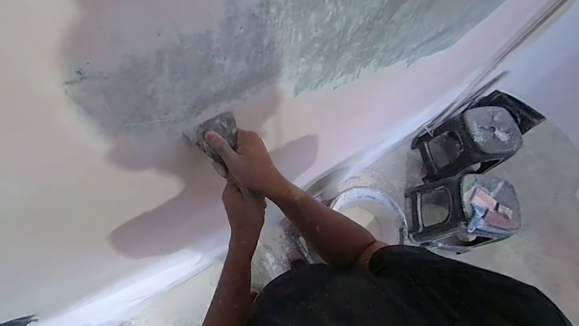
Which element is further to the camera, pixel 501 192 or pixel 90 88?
pixel 501 192

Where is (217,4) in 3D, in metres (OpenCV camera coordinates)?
(-0.064, -0.140, 0.226)

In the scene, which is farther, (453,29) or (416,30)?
(453,29)

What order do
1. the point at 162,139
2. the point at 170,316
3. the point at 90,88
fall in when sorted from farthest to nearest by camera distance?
the point at 170,316, the point at 162,139, the point at 90,88

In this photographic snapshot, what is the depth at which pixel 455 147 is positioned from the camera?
5.242 feet

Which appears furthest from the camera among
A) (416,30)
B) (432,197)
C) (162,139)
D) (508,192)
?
(432,197)

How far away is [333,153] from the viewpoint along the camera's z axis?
65.81 inches

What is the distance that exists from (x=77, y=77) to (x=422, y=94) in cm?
156.8

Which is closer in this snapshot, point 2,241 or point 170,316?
point 2,241

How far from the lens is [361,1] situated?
32.5 cm

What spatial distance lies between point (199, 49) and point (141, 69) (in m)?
0.06

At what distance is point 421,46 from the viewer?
0.55 metres

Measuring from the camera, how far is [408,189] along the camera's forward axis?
5.671ft

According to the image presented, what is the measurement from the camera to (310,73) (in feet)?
1.32

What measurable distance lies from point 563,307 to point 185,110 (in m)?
2.74

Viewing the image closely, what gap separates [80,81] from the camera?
0.22 m

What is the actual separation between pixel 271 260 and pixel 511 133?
1.51 m

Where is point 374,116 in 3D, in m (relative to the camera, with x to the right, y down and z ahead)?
(0.528, -0.287, 1.585)

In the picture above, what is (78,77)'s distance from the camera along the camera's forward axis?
21.3 cm

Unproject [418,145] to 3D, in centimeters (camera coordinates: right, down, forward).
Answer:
(87.7, -11.7, 173.1)

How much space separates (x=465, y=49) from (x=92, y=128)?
142.4 cm

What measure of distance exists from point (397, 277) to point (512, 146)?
121.3cm

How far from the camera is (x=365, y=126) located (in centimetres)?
161.4
